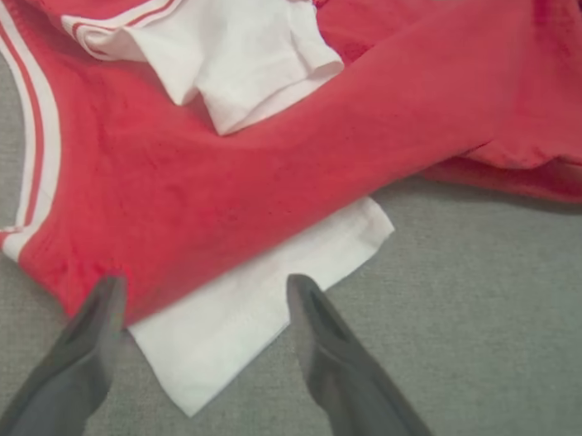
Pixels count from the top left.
the depth at the spot at pixel (455, 301)?
Answer:
about 203 mm
Range to the spot at pixel (522, 118)?
Answer:
about 279 mm
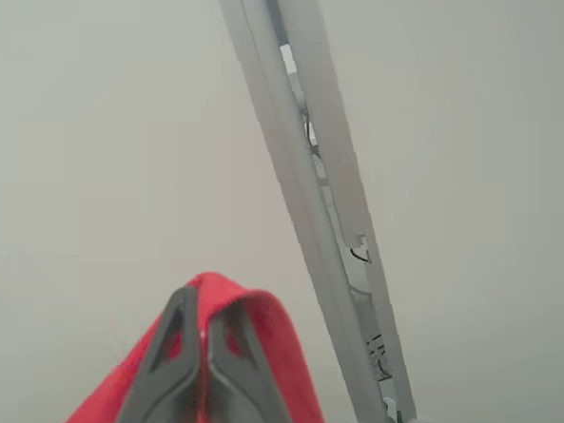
the depth at the spot at pixel (552, 302)?
Answer:
about 478 mm
Range to the spot at pixel (359, 219)?
Answer:
about 488 mm
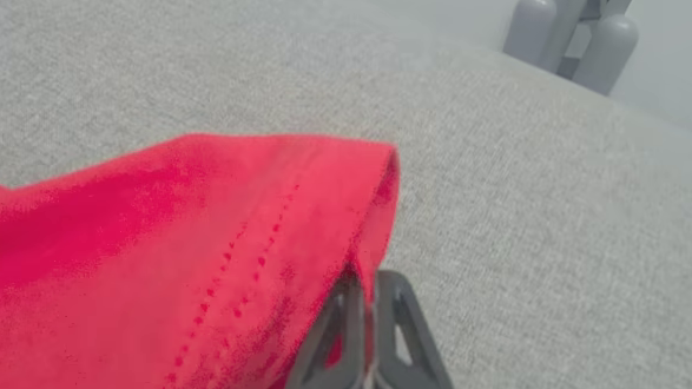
the depth at the spot at pixel (531, 244)?
Answer:
about 207 mm
Range to the spot at pixel (283, 91)?
Answer:
about 250 mm
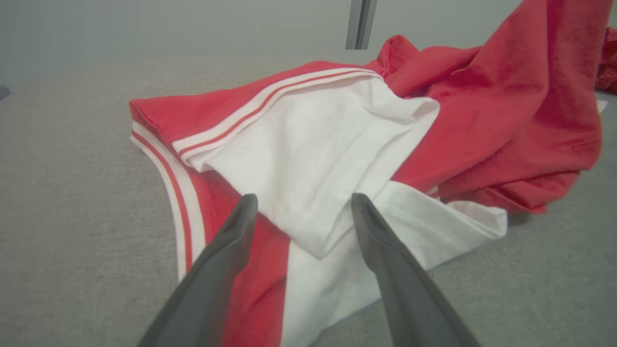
the depth at the spot at pixel (184, 86)?
Answer:
about 254 mm
Range to the spot at pixel (330, 201)?
Answer:
about 106 mm
